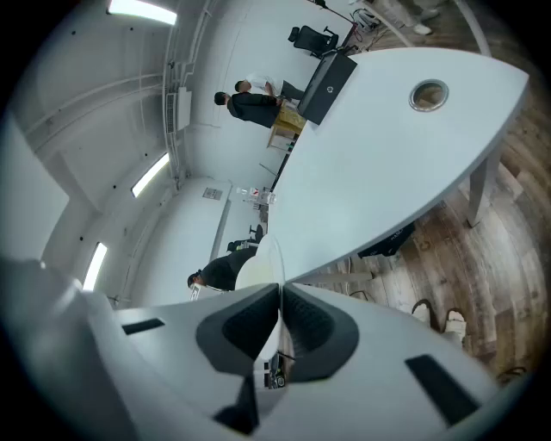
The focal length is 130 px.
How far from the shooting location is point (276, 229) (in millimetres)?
609

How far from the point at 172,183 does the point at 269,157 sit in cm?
266.6

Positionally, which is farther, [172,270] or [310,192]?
[172,270]

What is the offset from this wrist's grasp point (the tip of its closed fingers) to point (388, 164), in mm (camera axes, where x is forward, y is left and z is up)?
(49, -175, 136)

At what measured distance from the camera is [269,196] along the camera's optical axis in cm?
69.9

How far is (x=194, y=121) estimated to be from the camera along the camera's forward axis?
2434 mm

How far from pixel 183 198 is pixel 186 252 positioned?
1.498 metres

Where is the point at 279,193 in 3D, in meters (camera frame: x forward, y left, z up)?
(0.676, -0.004, 0.134)

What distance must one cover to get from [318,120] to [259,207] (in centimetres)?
332.0

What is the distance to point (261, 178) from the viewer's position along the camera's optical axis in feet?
12.503

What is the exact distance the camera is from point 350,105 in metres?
0.233

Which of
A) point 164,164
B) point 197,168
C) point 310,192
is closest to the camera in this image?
point 310,192

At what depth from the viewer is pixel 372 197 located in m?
0.183

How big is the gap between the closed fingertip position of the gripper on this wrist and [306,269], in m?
0.245

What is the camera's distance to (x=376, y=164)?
177mm

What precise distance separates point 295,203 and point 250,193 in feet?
0.991

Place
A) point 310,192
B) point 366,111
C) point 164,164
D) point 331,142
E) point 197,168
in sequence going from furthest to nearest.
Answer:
point 197,168 > point 164,164 > point 310,192 > point 331,142 > point 366,111

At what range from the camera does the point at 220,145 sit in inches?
117.86

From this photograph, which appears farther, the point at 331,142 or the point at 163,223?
the point at 163,223

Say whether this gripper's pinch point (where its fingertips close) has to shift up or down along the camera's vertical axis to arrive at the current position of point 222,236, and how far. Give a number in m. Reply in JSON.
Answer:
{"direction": "down", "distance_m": 0.346}

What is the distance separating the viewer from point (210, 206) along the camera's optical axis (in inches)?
122.41

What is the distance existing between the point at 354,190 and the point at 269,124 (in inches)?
66.57

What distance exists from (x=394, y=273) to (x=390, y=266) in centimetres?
5.4

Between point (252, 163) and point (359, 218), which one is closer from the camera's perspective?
point (359, 218)

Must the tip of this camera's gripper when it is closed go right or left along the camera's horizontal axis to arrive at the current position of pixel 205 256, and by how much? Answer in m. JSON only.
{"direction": "left", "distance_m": 1.514}

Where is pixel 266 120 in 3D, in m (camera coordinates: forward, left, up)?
(1.391, 0.150, 1.228)

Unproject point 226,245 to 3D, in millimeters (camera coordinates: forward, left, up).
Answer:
(2744, 1144, -598)
